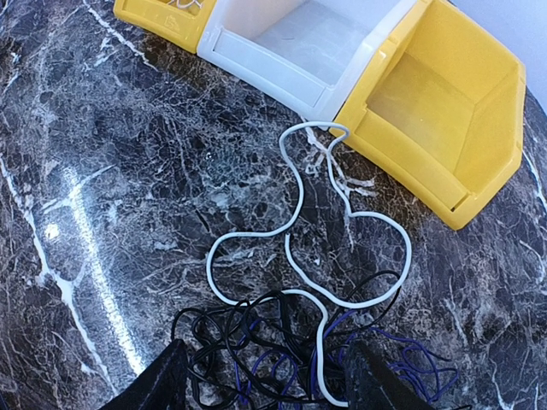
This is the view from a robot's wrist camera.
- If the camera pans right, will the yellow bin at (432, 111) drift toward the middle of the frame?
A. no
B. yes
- B
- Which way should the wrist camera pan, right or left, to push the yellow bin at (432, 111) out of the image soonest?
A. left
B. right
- A
